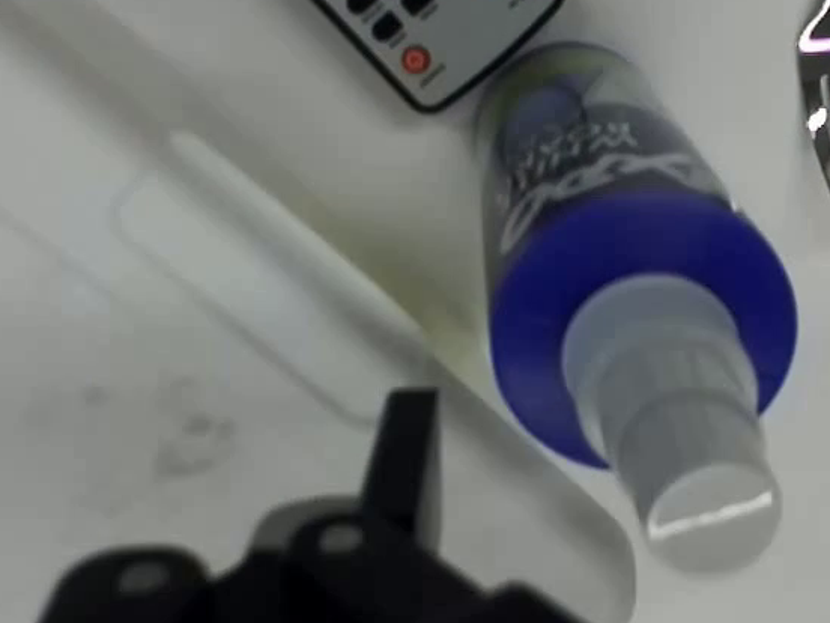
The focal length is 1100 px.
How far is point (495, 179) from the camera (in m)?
0.251
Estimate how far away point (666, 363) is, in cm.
17.4
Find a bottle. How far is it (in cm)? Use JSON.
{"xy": [642, 319], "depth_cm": 18.4}
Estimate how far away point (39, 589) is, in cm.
21.9
